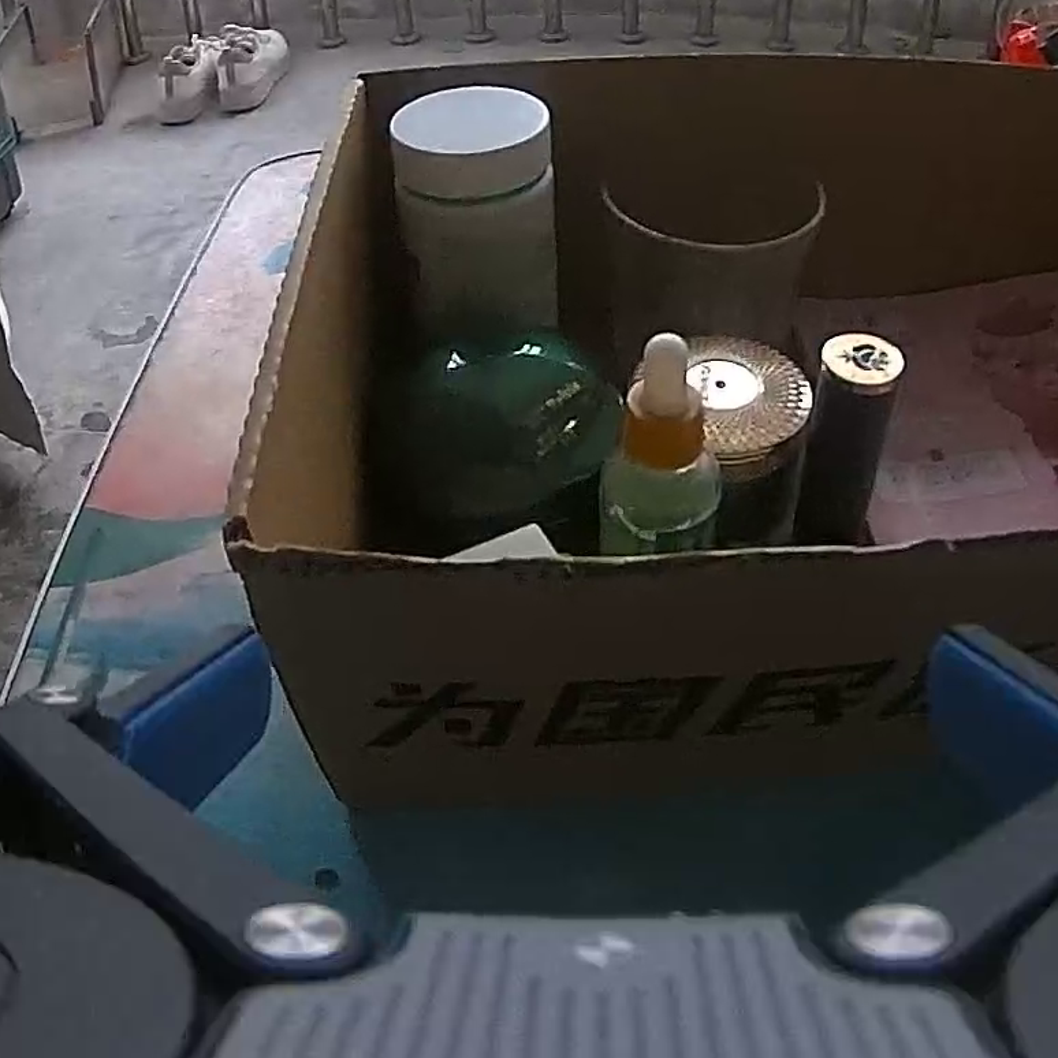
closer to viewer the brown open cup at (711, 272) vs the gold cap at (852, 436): The gold cap
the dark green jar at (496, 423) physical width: 6.8 centimetres
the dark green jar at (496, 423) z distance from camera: 29.3 centimetres
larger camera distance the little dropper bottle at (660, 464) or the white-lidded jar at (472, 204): The white-lidded jar
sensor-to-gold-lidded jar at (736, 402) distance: 30.1 centimetres
